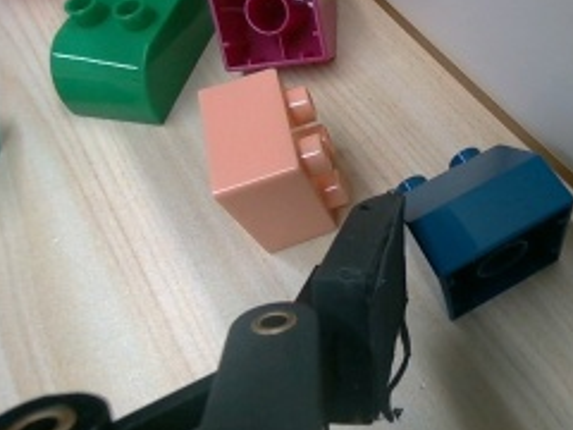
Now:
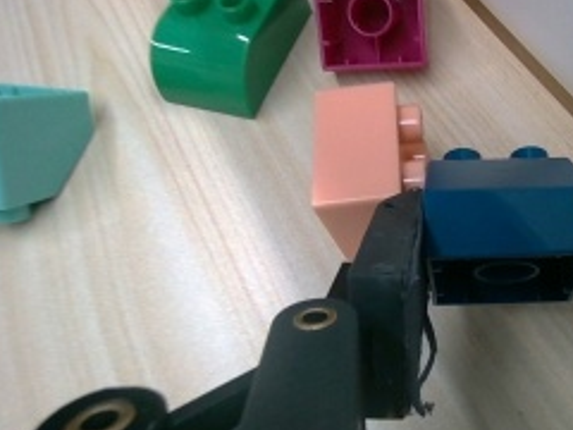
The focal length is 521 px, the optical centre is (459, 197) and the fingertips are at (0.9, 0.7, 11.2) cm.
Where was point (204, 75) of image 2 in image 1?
[105, 84]
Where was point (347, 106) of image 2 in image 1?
[234, 96]
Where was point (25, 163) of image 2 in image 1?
out of view
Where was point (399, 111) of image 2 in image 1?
[286, 94]
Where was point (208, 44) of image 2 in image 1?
[107, 53]
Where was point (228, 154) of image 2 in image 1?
[135, 160]
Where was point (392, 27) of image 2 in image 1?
[293, 24]
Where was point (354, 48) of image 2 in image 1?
[259, 49]
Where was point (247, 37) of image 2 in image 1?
[145, 43]
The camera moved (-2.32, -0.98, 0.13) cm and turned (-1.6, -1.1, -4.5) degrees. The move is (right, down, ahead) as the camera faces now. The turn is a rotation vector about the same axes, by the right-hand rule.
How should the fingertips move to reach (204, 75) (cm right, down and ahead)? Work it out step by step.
In image 1: (105, 84)
Lens distortion: small
With the camera's turn undone = (105, 84) rotated by (1.6, 1.1, 4.5) degrees = (127, 43)
Shift in x = 127 - 204 = -77 px
Pixels from centre = 127 - 459 = -332 px
Depth = (focal length * move right - pixels from centre * move ahead) / shift = (521 * (-2.32) - (-332) * 0.13) / (-77) = (-1208.72 - (-43.16)) / (-77) = -1165.56 / (-77) = 15.1 cm
Right of the camera = (x - centre x) * depth / focal length = (204 - 459) * 15.1 / 521 = -7.4 cm
Down from the camera = (y - centre y) * depth / focal length = (75 - 197) * 15.1 / 521 = -3.5 cm
Offset = (right, down, depth) - fingertips = (-7.4, -3.5, 15.1) - (0.9, 0.7, 11.2) = (-8.3, -4.2, 3.9) cm
Is that point where the fingertips would close? no
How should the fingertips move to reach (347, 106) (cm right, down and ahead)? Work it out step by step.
In image 1: (234, 96)
Lens distortion: small
With the camera's turn undone = (234, 96) rotated by (1.6, 1.1, 4.5) degrees = (254, 65)
Shift in x = 254 - 347 = -93 px
Pixels from centre = 254 - 459 = -205 px
Depth = (focal length * move right - pixels from centre * move ahead) / shift = (521 * (-2.32) - (-205) * 0.13) / (-93) = (-1208.72 - (-26.65)) / (-93) = -1182.07 / (-93) = 12.7 cm
Right of the camera = (x - centre x) * depth / focal length = (347 - 459) * 12.7 / 521 = -2.7 cm
Down from the camera = (y - centre y) * depth / focal length = (106 - 197) * 12.7 / 521 = -2.2 cm
Offset = (right, down, depth) - fingertips = (-2.7, -2.2, 12.7) - (0.9, 0.7, 11.2) = (-3.6, -2.9, 1.5) cm
Is that point where the fingertips would close? no
